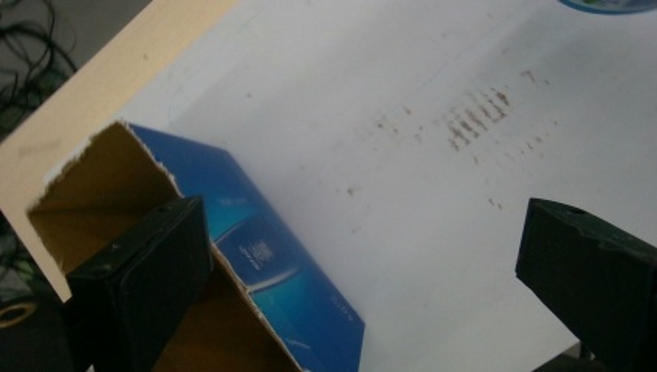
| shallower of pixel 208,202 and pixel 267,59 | Pixel 208,202 |
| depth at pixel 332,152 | 0.364 m |
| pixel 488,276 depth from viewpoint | 0.343 m |
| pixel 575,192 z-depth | 0.331 m |
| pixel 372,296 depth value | 0.360 m |
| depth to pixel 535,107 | 0.335 m |
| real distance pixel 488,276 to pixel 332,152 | 0.207 m |
